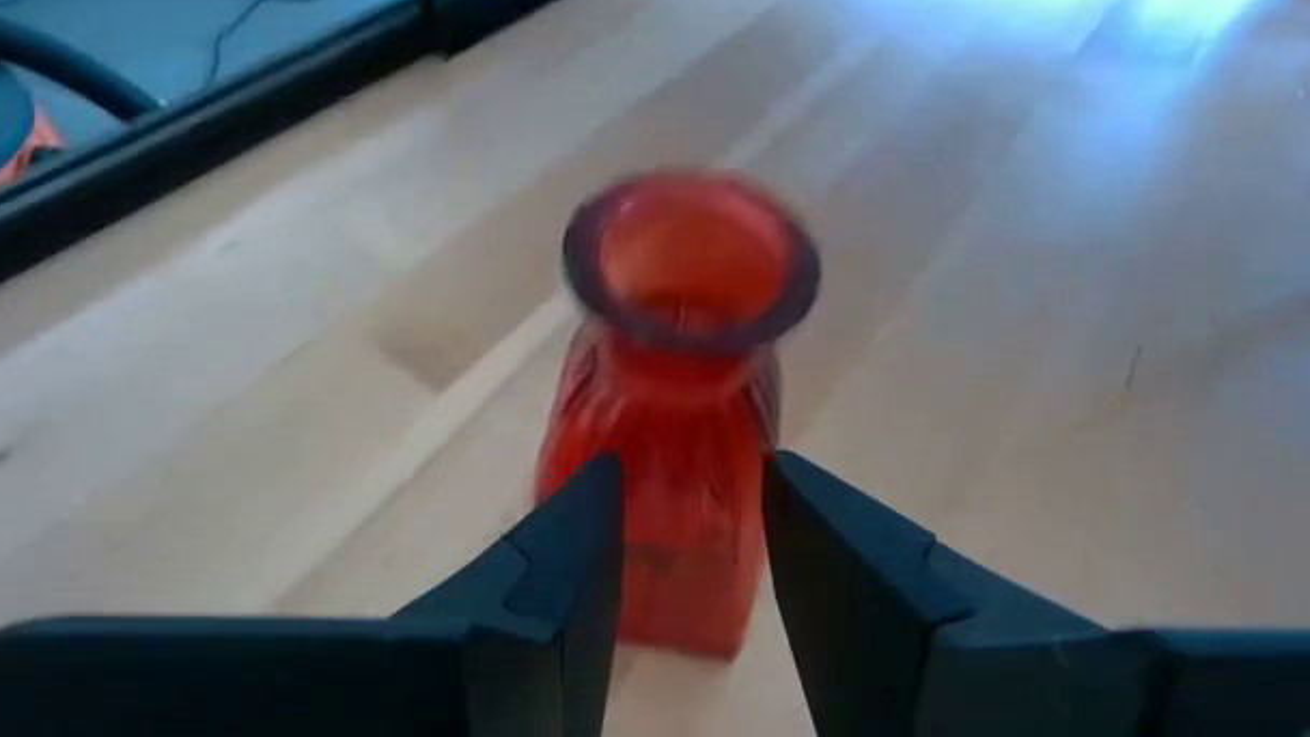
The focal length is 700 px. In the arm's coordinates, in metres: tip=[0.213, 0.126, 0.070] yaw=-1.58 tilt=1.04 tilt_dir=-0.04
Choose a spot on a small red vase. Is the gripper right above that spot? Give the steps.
Small red vase: pixel (686, 285)
Where the gripper would land: (679, 529)
Offset right in the picture ≈ -0.001 m
Offset up in the picture ≈ 0.029 m
Picture right, in the arm's axes = (cos(yaw), sin(yaw)) = (cos(-1.58), sin(-1.58)) = (-0.009, -1.000)
Picture up, in the arm's axes = (-sin(yaw), cos(yaw)) = (1.000, -0.009)
Move = offset right × picture right + offset up × picture up = -0.001 × (-0.009, -1.000) + 0.029 × (1.000, -0.009) = (0.029, 0.001) m
New position = tip + move = (0.213, 0.126) + (0.029, 0.001) = (0.242, 0.127) m
Distance to move = √(0.029² + 0.001²) = 0.029 m
Lined up (within 0.02 m)? 0.029 ≥ 0.02, so no
